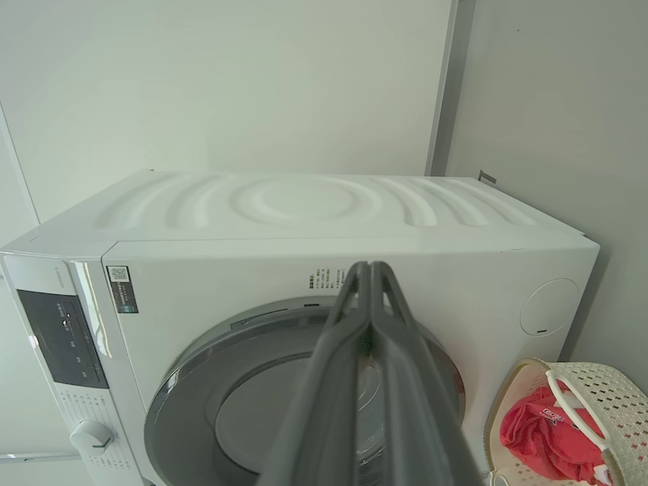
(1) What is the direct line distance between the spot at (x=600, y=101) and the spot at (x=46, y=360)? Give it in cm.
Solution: Somewhere around 86.9 cm.
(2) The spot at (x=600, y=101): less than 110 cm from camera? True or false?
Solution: True.
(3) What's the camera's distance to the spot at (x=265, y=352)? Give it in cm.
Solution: It's roughly 43.4 cm from the lens.
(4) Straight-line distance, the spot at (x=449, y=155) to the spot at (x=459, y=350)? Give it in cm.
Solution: That's roughly 70.8 cm.
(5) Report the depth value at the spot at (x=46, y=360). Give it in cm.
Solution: 43.7 cm.
